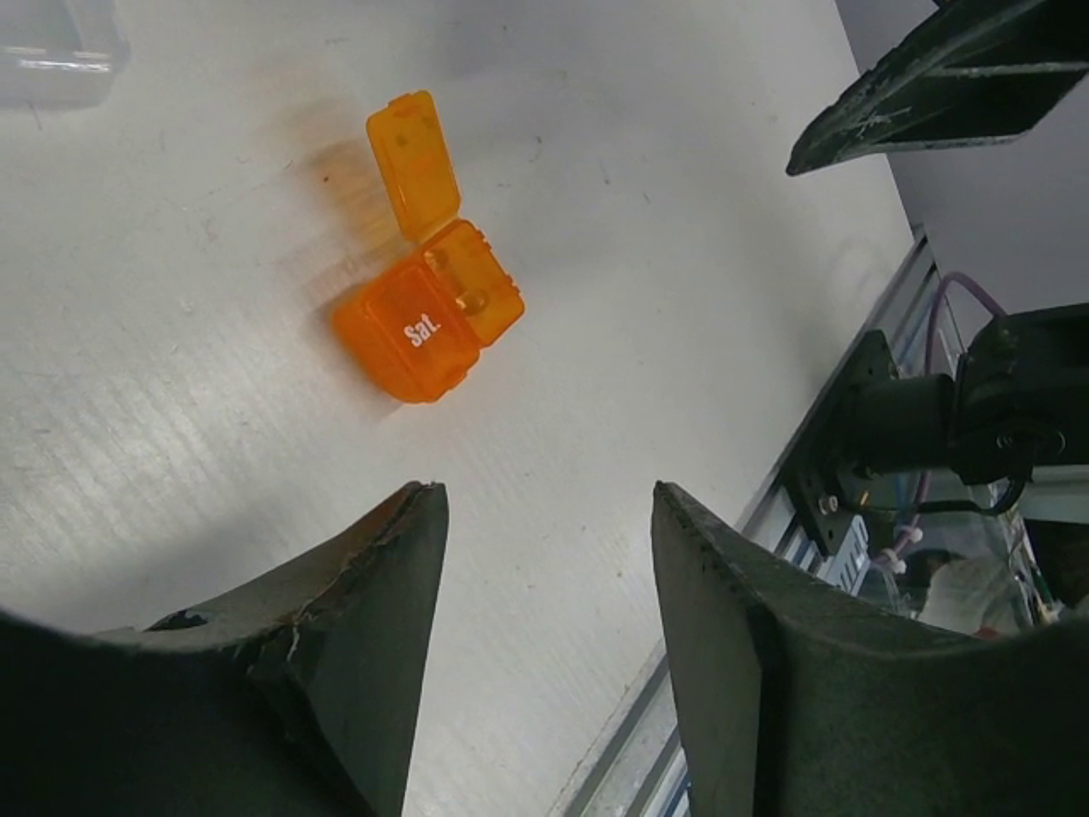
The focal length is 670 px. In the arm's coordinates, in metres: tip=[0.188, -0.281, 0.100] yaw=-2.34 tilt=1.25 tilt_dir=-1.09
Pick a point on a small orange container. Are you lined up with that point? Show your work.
Small orange container: pixel (417, 324)
Where the gripper would land, going straight down: (363, 518)
Error right in the picture ≈ 0.000 m
Error up in the picture ≈ 0.058 m
Picture right, in the arm's axes = (cos(yaw), sin(yaw)) = (cos(-2.34), sin(-2.34)) = (-0.696, -0.718)
Picture up, in the arm's axes = (-sin(yaw), cos(yaw)) = (0.718, -0.696)
Move = error right × picture right + error up × picture up = 0.000 × (-0.696, -0.718) + 0.058 × (0.718, -0.696) = (0.042, -0.040) m
Goal = tip + move = (0.188, -0.281) + (0.042, -0.040) = (0.230, -0.321) m
Distance to move = √(0.042² + (-0.040)²) = 0.058 m
Lined up (within 0.02 m)? 0.058 ≥ 0.02, so no
